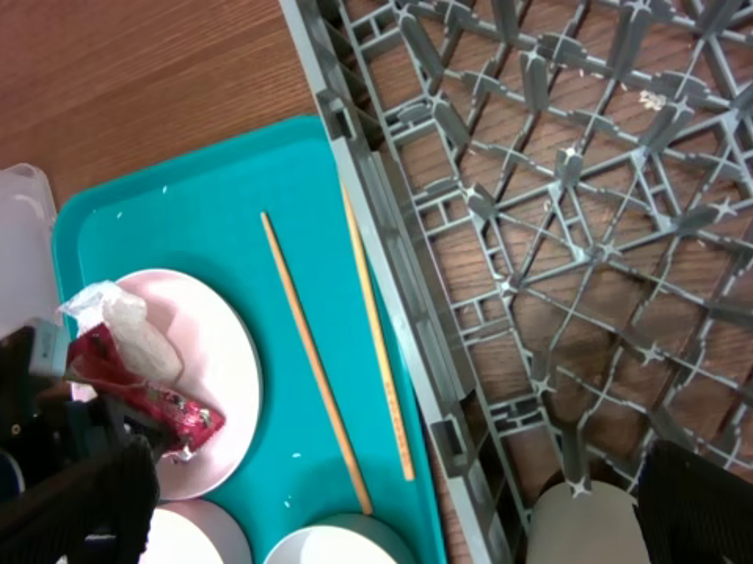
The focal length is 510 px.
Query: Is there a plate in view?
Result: Yes
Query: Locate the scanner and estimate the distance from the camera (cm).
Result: Not found
